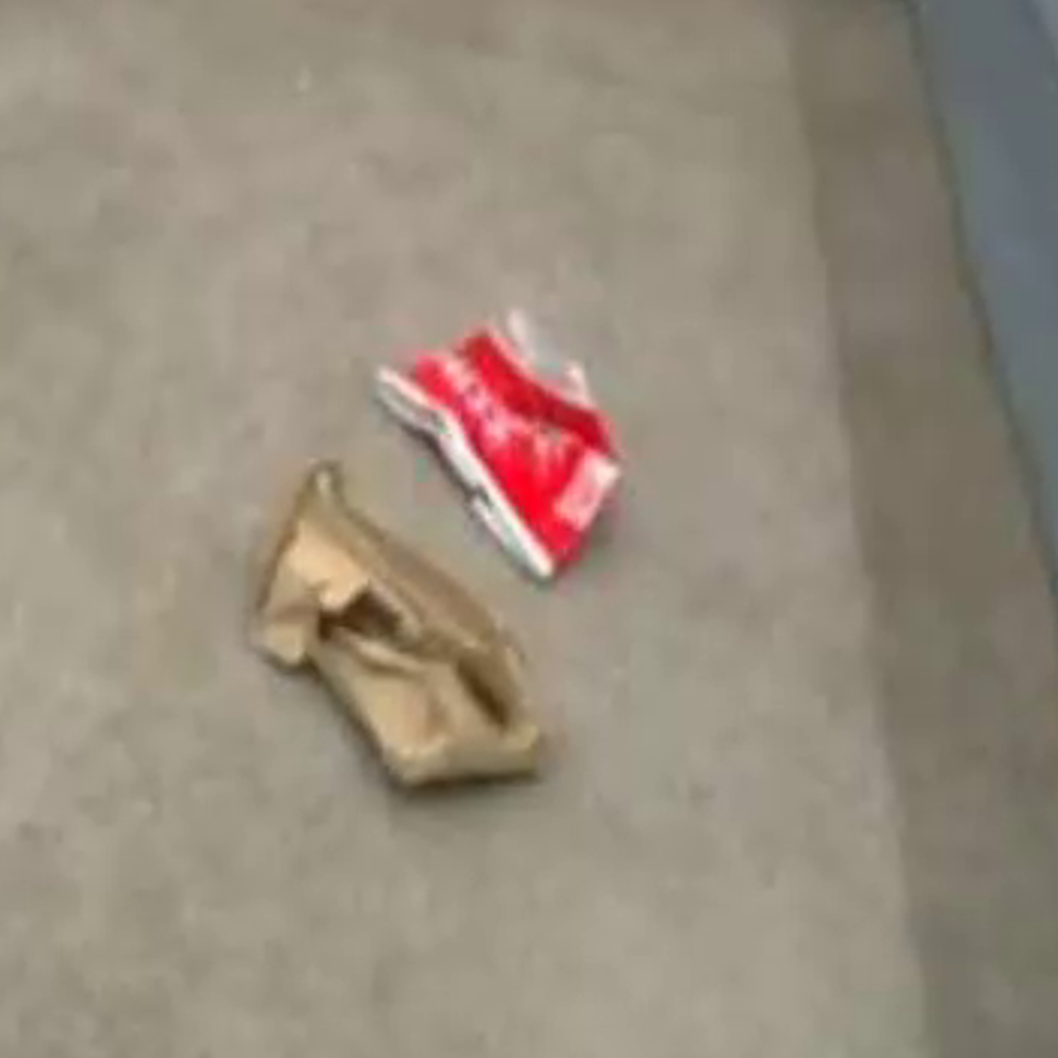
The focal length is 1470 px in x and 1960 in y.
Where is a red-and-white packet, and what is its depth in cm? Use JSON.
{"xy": [504, 435], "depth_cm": 87.1}
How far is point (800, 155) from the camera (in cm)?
127.4
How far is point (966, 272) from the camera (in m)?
1.166
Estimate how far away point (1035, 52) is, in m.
1.023
